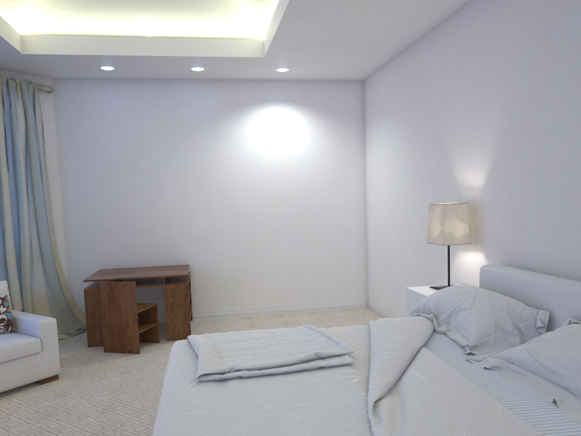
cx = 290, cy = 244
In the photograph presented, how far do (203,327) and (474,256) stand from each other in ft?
9.09

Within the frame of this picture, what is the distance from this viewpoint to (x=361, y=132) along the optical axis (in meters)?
5.51

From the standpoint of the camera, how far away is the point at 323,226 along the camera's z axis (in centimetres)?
552

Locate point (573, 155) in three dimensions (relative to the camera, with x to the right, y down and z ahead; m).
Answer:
(1.38, -0.44, 2.45)

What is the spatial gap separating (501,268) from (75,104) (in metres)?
4.23

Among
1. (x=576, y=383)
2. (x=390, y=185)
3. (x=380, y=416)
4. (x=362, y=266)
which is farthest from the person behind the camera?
(x=362, y=266)

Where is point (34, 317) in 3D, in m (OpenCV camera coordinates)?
(-1.87, 0.53, 3.66)

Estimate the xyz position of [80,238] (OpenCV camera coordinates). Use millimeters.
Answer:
(-2129, -69, 5088)

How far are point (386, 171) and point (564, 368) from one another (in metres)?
3.30

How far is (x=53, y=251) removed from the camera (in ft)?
16.1

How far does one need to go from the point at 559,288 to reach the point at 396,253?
2444mm

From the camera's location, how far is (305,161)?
214 inches

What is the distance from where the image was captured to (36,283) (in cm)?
476

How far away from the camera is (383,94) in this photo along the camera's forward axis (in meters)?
4.89

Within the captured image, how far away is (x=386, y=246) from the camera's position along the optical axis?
502cm

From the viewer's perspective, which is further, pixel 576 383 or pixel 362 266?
pixel 362 266

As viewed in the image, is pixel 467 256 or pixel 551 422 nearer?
pixel 551 422

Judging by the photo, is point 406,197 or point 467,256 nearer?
point 467,256

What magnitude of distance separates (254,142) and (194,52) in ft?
4.01

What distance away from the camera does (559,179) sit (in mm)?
2562

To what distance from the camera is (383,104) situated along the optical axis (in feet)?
16.1

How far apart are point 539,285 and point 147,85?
4.14 metres

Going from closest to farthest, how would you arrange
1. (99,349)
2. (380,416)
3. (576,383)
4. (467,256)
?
1. (380,416)
2. (576,383)
3. (467,256)
4. (99,349)
